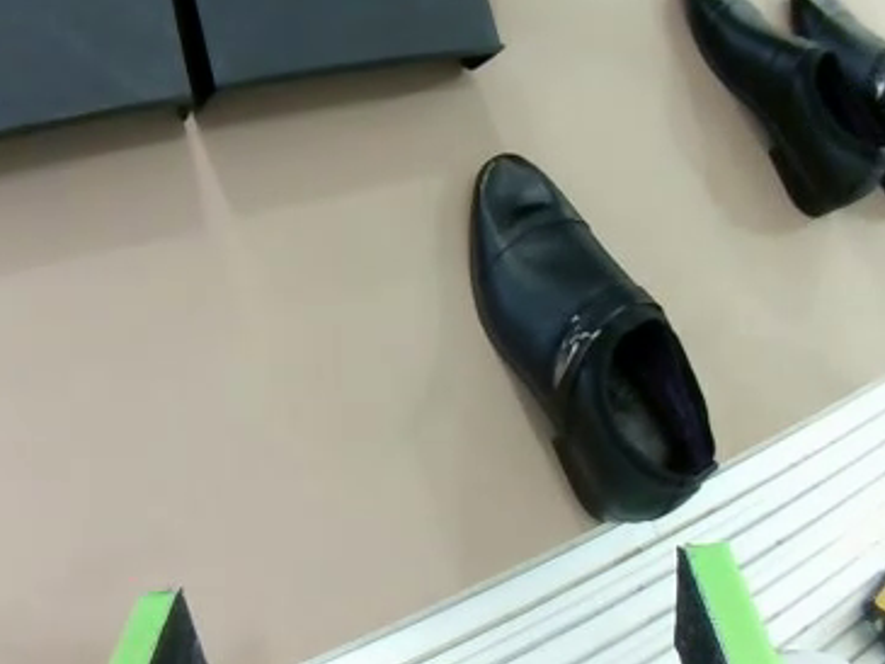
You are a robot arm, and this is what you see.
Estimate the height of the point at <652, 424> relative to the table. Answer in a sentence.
It's 2.3 in up.

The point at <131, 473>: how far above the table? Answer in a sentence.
It's 0.0 in up.

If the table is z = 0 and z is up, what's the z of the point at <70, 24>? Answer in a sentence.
It's 3.0 in up.

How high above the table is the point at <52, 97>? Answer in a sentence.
Its height is 2.6 in.

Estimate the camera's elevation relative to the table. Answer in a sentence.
It's 20.7 in up.

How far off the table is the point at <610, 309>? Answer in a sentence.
Its height is 3.4 in.

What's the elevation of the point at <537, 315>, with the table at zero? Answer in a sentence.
Its height is 1.8 in.

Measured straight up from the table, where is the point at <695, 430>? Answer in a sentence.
It's 3.2 in up.

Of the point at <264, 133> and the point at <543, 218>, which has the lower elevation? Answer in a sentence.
It's the point at <264, 133>.

